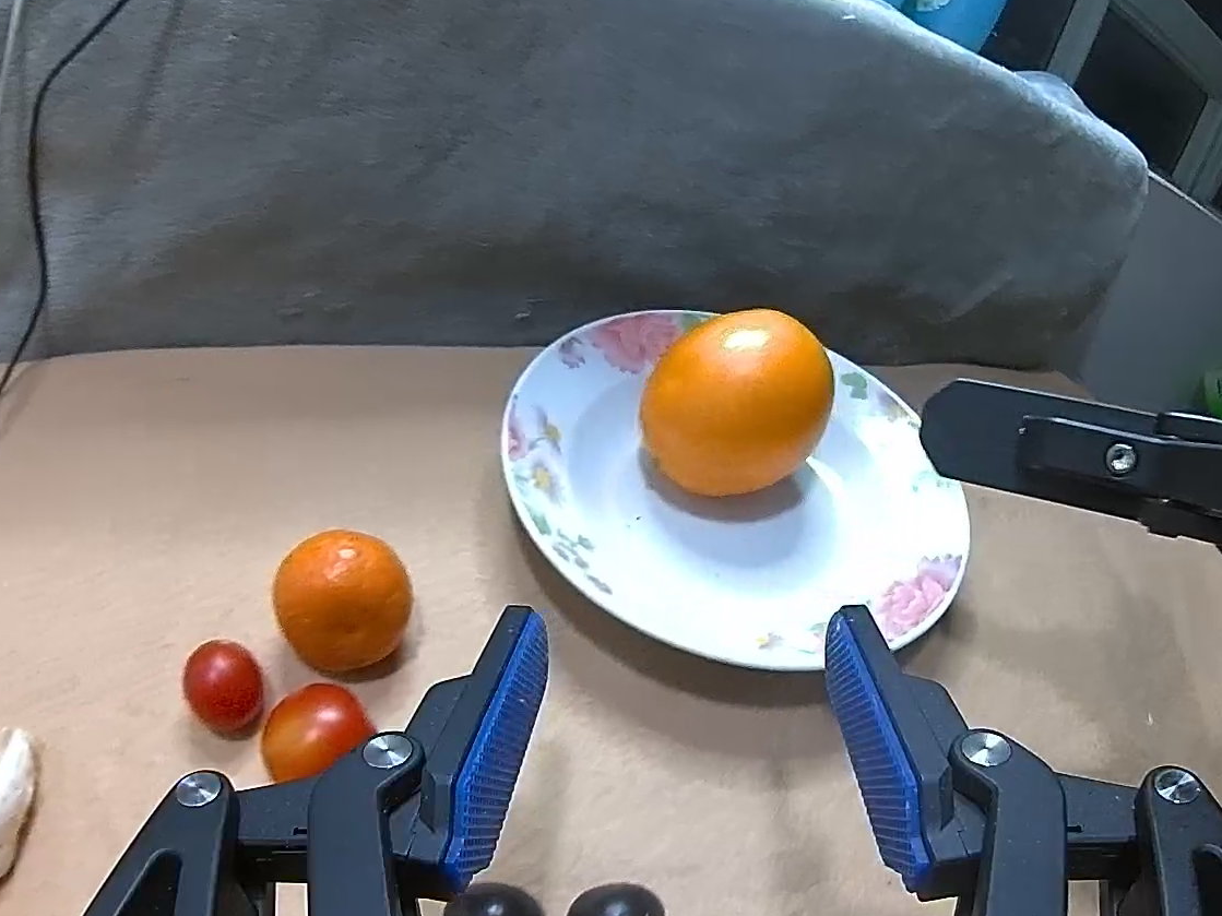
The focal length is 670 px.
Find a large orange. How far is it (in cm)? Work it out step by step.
Location: (736, 402)
Edges: (640, 403), (832, 403)
Apparent size = 832 - 640 = 192 px
True size ≈ 6.9 cm
Distance from the camera = focal length * true size / apparent size = 670 * 6.9 / 192 = 24.1 cm
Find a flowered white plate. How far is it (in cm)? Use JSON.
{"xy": [592, 531], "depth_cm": 22.2}
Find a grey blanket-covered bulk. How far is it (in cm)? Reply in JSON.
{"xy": [483, 138], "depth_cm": 23.2}
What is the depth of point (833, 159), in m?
0.284
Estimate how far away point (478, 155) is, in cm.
23.6
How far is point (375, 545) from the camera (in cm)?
17.2
